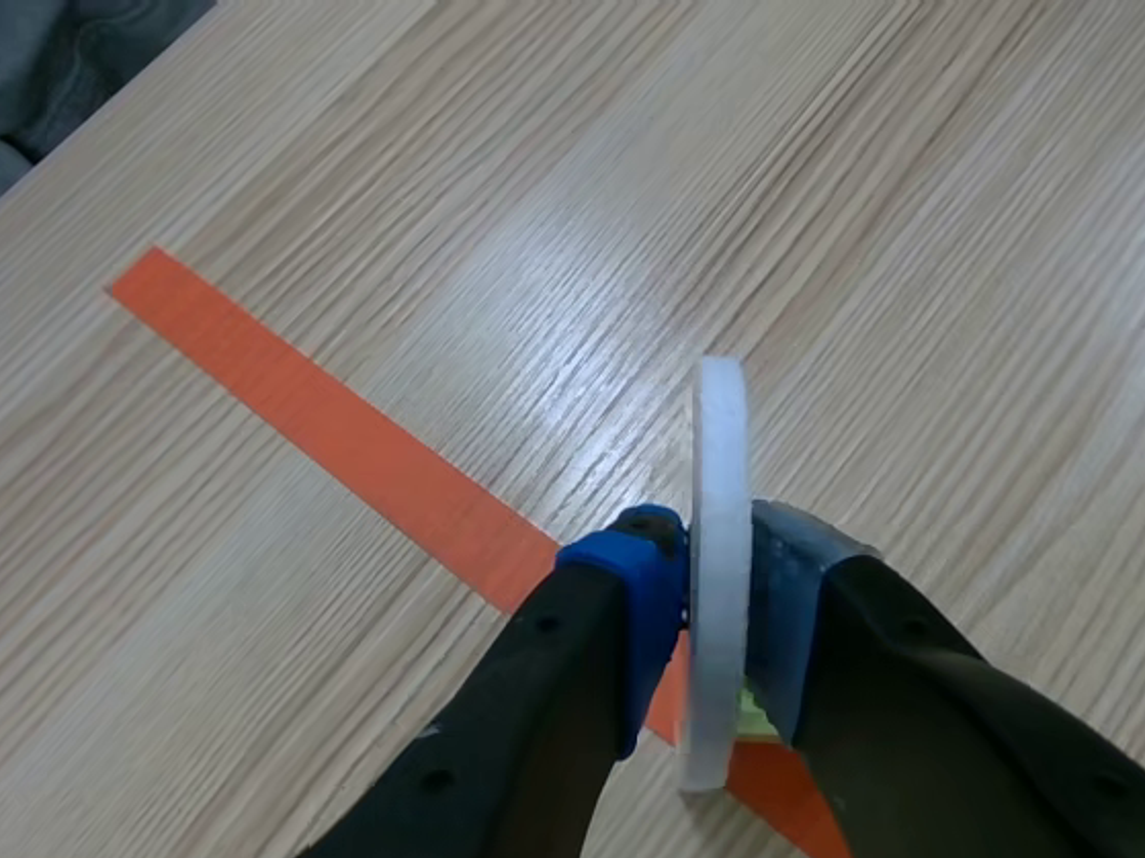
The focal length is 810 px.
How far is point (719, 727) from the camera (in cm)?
13.9
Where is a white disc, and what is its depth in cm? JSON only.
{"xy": [722, 486], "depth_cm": 13.1}
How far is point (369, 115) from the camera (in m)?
0.254
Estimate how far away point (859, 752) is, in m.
0.119
